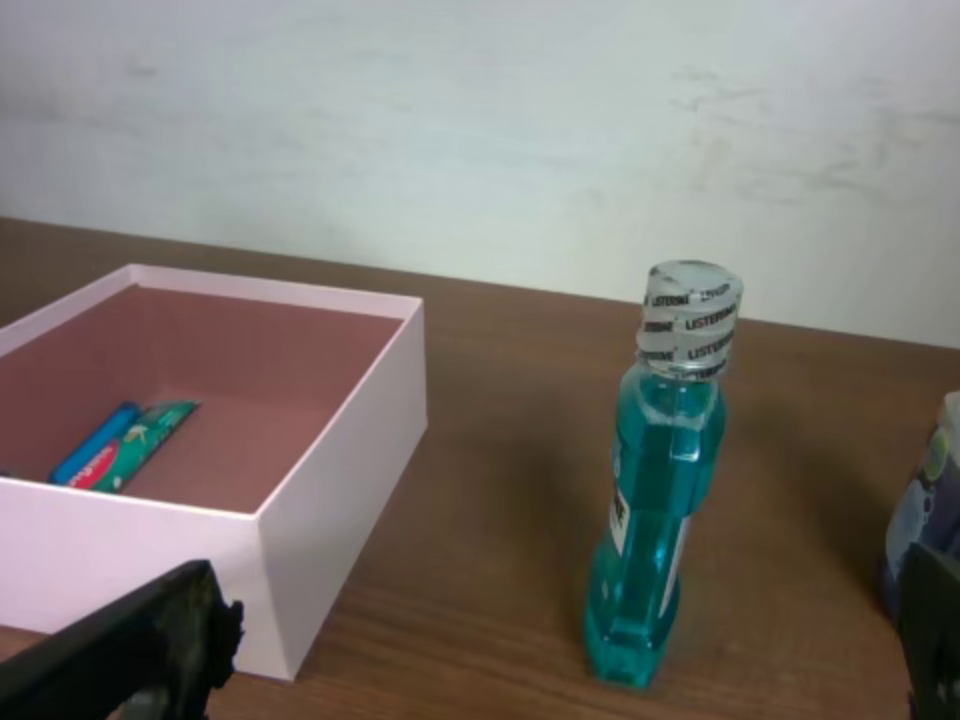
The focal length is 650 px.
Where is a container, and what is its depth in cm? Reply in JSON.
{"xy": [331, 499], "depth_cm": 27.6}
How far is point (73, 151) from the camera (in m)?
0.68
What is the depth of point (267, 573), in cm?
22.6
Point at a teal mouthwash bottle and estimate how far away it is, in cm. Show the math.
Position in the image: (663, 481)
Edge pixels: (612, 466), (711, 481)
Apparent span = sqrt((711 - 612)^2 + (481 - 466)^2) = 100 px
Actual span ≈ 3.4 cm
Depth = focal length * actual span / apparent span = 650 * 3.4 / 100 = 22.1 cm
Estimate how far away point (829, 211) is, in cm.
55.3
